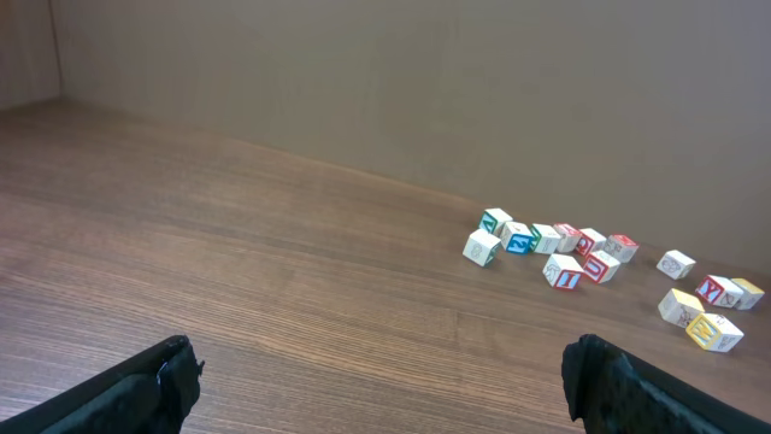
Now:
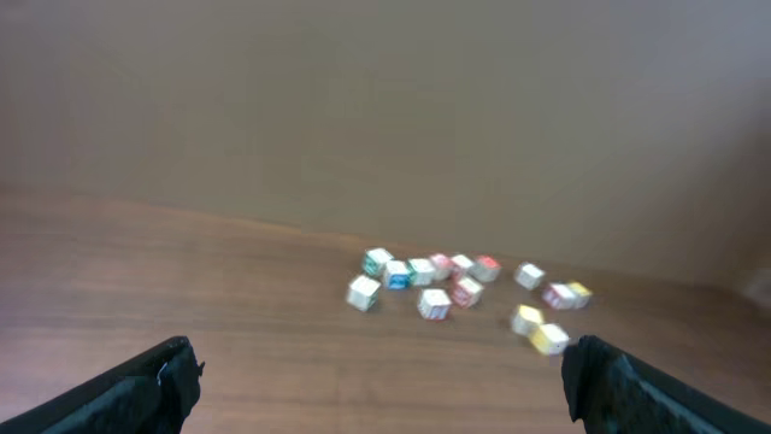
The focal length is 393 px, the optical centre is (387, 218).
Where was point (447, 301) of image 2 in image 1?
[579, 269]
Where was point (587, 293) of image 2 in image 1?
[758, 291]
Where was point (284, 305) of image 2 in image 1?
[396, 247]
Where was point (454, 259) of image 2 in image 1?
[583, 231]
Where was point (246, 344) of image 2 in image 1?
[358, 274]
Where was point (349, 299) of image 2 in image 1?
[466, 251]
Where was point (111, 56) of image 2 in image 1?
out of view
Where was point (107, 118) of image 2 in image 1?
[241, 53]
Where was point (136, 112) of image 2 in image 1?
[268, 48]
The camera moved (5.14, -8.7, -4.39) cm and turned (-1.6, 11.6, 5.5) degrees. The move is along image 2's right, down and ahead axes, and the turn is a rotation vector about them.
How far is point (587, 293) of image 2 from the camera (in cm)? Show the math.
In image 1: (758, 291)
Lens distortion: small
With the camera's turn undone = (758, 291) rotated by (1.6, -11.6, -5.5) degrees = (633, 243)
Disparity in y = 243 − 293 = -50 px
Pixels from centre = 243 − 218 = 25 px
Depth = (focal length × move down − pixels from centre × move ahead) / disparity = (393 × (-8.7) − 25 × (-4.39)) / (-50) = (-3419.1 − (-109.75)) / (-50) = -3309.35 / (-50) = 66.2 cm
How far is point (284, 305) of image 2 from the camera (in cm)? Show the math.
In image 1: (396, 247)
Lens distortion: small
With the camera's turn undone = (396, 247) rotated by (1.6, -11.6, -5.5) degrees = (318, 239)
Disparity in y = 239 − 305 = -66 px
Pixels from centre = 239 − 218 = 21 px
Depth = (focal length × move down − pixels from centre × move ahead) / disparity = (393 × (-8.7) − 21 × (-4.39)) / (-66) = (-3419.1 − (-92.19)) / (-66) = -3326.91 / (-66) = 50.4 cm
